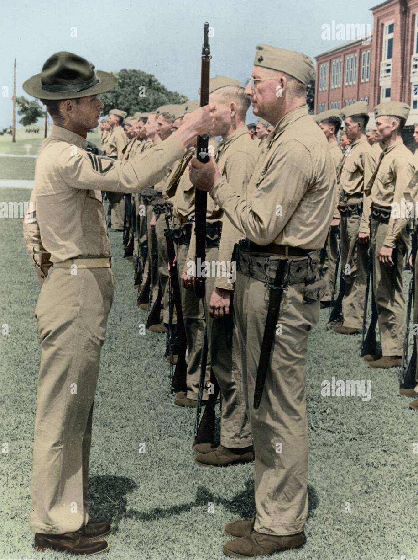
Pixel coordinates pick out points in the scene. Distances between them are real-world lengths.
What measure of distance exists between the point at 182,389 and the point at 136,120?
1005 cm

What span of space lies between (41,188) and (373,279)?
17.1 ft

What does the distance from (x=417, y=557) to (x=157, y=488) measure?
170 centimetres

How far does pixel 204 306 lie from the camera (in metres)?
5.94

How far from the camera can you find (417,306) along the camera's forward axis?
7230 millimetres

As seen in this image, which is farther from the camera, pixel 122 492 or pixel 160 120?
pixel 160 120

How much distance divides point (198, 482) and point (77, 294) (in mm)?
1805

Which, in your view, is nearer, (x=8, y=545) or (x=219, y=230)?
(x=8, y=545)

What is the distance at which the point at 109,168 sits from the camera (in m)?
3.95

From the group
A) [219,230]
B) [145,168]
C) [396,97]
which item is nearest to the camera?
[145,168]

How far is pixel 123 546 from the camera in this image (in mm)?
4339

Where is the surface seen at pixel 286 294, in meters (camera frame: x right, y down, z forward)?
(0.41, 0.08, 4.13)

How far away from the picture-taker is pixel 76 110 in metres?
4.13

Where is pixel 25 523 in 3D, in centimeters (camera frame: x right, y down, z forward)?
(-108, 143, 460)

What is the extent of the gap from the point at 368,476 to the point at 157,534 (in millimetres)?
1680

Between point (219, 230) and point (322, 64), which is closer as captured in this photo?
point (219, 230)

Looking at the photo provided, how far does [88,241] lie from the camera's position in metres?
4.16

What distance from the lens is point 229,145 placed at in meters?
5.50

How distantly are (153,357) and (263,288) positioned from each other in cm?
436

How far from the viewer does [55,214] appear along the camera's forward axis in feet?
13.4

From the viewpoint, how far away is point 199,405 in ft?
19.0

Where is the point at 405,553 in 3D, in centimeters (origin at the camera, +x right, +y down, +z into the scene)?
(110, 152, 435)

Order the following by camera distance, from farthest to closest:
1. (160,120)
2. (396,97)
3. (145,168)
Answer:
(396,97) → (160,120) → (145,168)
